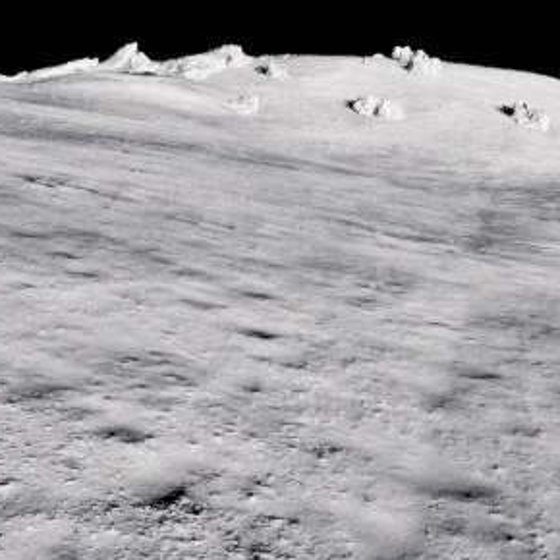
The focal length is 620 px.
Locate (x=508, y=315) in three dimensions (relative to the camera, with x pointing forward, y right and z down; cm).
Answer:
(1568, 546, 81)

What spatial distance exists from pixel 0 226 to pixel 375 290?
8547 millimetres

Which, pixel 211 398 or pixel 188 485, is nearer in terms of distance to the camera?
pixel 188 485

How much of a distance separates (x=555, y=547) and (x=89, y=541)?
15.4 feet

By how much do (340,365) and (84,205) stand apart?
8.66m

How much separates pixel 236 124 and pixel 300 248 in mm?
52141

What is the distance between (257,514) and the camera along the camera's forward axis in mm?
6096

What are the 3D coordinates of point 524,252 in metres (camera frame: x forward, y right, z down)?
(25.33, 9.47, -1.20)

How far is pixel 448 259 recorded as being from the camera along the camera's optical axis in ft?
68.1

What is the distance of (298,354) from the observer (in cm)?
1017

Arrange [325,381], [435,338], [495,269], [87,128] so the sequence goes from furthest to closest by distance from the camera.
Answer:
[87,128], [495,269], [435,338], [325,381]

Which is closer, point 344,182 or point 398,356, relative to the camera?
point 398,356

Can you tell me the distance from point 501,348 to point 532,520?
6210 mm

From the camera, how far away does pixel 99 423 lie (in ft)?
22.2

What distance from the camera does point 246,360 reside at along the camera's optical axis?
9419 mm

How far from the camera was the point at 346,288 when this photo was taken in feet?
47.7

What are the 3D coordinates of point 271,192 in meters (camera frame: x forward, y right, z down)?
(25.29, -0.44, -3.67)

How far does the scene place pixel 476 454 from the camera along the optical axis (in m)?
8.46

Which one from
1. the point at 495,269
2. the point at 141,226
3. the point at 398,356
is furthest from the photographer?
the point at 495,269

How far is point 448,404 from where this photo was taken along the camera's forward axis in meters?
9.85

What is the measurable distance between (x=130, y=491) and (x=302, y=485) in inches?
73.7

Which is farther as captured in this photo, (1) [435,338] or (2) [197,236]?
(2) [197,236]

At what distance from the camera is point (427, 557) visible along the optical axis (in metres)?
6.20
